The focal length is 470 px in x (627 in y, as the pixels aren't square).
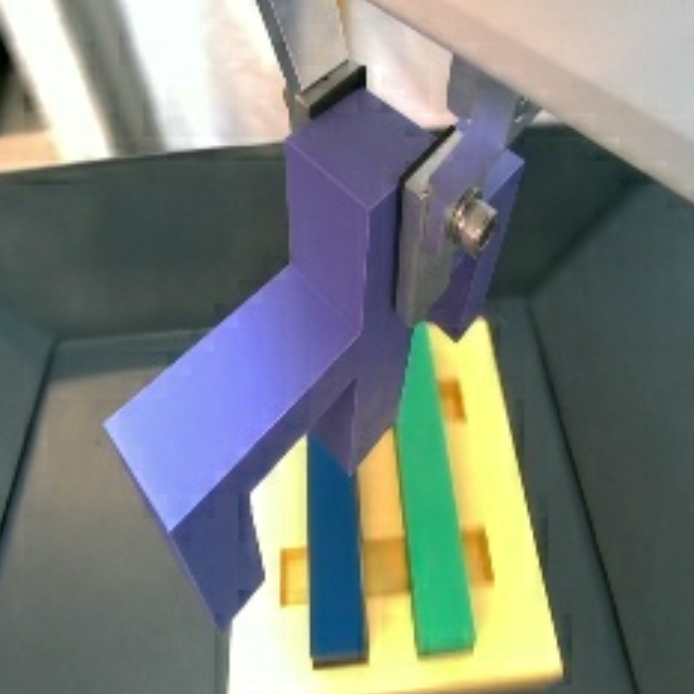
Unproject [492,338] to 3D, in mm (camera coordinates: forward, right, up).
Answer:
(499, 157, 7)

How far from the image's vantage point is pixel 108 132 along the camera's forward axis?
45.3 cm

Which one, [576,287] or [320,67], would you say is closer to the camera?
[320,67]

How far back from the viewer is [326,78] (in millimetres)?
128

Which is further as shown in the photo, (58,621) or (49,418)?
(49,418)

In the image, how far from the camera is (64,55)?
1.371 ft

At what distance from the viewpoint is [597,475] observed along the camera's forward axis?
40.5 cm

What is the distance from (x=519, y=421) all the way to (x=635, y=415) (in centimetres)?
10.0

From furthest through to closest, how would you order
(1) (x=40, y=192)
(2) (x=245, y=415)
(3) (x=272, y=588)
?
(1) (x=40, y=192)
(3) (x=272, y=588)
(2) (x=245, y=415)

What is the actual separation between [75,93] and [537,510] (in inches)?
20.41

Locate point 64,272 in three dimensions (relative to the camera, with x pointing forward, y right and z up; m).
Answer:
(0.469, -0.287, 0.057)

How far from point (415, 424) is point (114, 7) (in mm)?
405

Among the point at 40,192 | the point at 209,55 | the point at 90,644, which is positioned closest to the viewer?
the point at 90,644

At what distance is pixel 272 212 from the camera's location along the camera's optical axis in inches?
17.86

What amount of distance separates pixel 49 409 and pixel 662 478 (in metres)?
0.572

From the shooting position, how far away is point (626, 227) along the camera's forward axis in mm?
438

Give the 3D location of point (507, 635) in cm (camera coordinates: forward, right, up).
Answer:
(32.2, 11.3, -15.2)

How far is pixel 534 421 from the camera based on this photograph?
1.492 ft

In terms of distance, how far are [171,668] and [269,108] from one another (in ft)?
1.444

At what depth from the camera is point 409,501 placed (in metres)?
0.341

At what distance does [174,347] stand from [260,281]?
0.368 ft

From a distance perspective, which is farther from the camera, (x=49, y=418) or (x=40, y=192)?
(x=49, y=418)

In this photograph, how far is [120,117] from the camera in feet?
1.505
